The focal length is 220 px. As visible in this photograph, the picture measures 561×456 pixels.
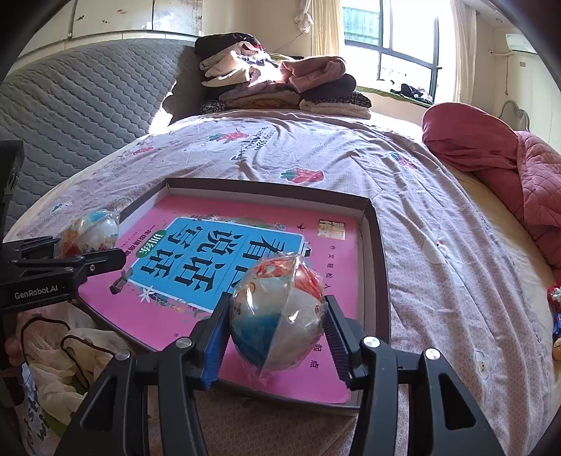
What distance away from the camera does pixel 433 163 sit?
1.305ft

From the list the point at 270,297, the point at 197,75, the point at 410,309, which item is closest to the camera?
the point at 270,297

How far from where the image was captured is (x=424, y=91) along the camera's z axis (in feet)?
6.174

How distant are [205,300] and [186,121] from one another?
2.877 feet

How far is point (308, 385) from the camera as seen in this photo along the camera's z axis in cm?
11.6

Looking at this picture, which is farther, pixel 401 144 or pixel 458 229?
pixel 401 144

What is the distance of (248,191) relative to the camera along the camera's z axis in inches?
10.95

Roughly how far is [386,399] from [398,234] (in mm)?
232

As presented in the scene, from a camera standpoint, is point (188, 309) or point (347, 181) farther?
point (347, 181)

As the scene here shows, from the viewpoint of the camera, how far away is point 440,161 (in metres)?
0.492

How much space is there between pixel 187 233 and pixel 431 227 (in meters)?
0.320

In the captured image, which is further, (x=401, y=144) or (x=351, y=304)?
(x=401, y=144)

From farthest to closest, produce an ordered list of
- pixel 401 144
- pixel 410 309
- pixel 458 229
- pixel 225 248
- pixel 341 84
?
1. pixel 341 84
2. pixel 401 144
3. pixel 458 229
4. pixel 225 248
5. pixel 410 309

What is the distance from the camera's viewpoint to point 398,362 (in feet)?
0.210

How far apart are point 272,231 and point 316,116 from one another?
0.650 metres

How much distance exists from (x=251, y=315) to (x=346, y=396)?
0.285 ft

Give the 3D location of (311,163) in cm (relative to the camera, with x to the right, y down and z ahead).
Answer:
(6.3, -15.5, 38.7)

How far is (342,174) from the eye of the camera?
0.353 meters

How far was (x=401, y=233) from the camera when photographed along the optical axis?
9.37 inches

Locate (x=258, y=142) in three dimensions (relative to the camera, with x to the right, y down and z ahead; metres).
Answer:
(-0.046, -0.243, 0.469)

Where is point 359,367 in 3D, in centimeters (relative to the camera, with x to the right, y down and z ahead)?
(3.0, 4.4, 6.6)

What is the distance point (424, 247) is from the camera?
21.5cm

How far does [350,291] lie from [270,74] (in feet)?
4.334
